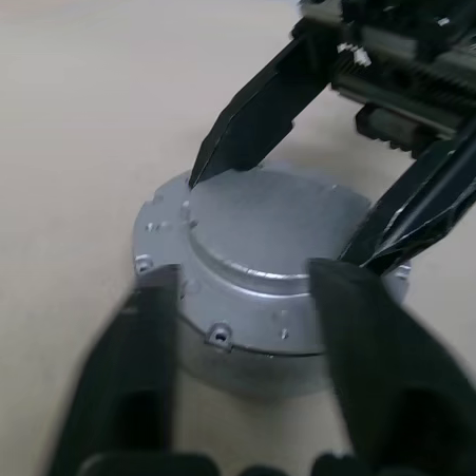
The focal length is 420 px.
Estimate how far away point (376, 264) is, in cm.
10.8
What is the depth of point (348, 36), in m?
0.132
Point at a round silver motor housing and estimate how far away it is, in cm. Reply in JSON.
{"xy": [243, 233], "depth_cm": 14.0}
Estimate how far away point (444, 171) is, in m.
0.108
